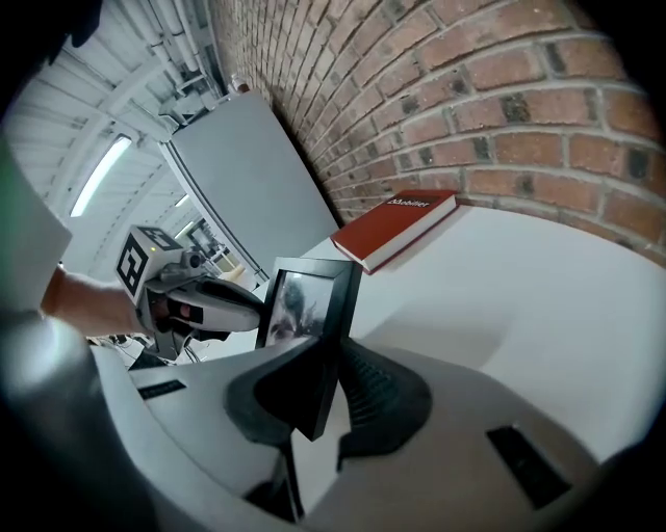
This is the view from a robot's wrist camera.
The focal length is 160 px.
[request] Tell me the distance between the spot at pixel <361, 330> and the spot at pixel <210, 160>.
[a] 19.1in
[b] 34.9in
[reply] b
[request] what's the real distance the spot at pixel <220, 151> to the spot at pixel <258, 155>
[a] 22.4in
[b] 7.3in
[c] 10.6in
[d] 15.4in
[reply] b
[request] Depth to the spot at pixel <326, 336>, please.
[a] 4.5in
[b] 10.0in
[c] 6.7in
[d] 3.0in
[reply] a
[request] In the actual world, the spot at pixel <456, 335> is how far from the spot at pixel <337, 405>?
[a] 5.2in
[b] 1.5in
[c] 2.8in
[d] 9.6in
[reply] a
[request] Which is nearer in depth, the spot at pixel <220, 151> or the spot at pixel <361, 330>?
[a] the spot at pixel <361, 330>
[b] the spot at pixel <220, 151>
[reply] a
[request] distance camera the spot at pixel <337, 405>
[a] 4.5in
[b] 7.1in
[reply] a
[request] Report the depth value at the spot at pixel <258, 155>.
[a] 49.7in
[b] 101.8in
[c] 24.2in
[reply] c
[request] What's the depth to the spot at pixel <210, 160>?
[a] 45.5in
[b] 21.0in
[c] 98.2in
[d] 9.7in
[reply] b
